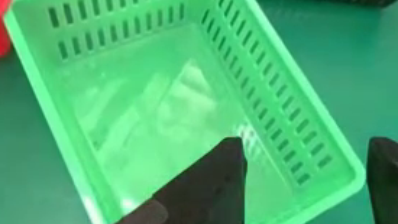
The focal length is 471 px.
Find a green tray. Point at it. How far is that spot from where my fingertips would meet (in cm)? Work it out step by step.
Where the fingertips would meet: at (306, 160), depth ≈ 11.0 cm
Green tray: at (181, 90), depth ≈ 27.1 cm
Ahead = object depth - fingertip depth = 27.1 - 11.0 = 16.1 cm
Right of the fingertips ≈ -5.7 cm
Down from the fingertips ≈ -1.2 cm
Distance = √(ahead² + right² + down²) = √(16.1² + (-5.7)² + (-1.2)²) = 17.1 cm
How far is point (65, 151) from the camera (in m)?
0.19
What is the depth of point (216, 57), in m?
0.28
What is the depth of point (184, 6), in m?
0.28
